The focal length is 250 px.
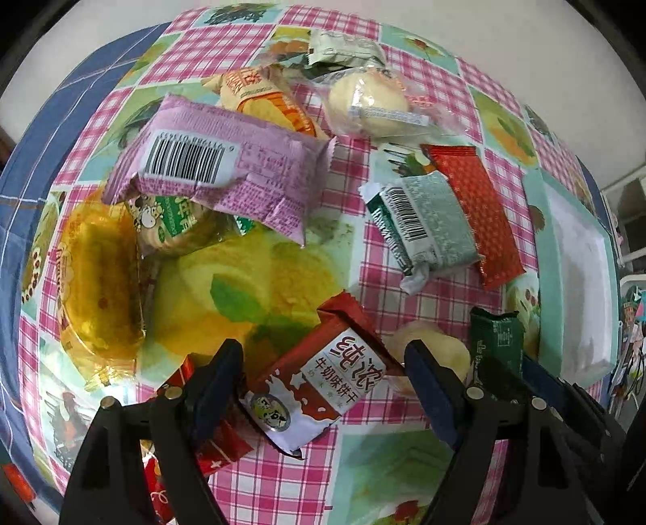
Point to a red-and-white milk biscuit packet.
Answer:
(323, 383)

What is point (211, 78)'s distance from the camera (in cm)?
12.8

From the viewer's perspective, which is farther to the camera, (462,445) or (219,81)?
(219,81)

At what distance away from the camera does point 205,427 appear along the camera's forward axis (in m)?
0.066

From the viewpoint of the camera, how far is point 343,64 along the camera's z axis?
15.0 centimetres

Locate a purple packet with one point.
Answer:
(225, 162)

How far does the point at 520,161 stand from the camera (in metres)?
0.175

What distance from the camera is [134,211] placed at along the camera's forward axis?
4.06 inches

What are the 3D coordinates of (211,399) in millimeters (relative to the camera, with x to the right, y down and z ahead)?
(-39, 43, 74)

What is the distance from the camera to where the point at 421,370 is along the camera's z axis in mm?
88

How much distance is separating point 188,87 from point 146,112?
40 millimetres

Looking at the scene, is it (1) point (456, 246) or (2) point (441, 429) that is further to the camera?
(1) point (456, 246)

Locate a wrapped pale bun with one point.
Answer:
(368,101)

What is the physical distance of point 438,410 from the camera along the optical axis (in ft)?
0.230

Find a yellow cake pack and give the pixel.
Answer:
[100,283]

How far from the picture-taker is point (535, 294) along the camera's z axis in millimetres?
147

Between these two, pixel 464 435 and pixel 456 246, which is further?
pixel 456 246

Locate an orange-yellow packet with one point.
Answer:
(262, 97)

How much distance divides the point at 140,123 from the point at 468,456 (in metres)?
0.239

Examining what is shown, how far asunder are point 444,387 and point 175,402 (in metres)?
0.091

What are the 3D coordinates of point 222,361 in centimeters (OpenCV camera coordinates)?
(-3.8, 3.2, 8.6)
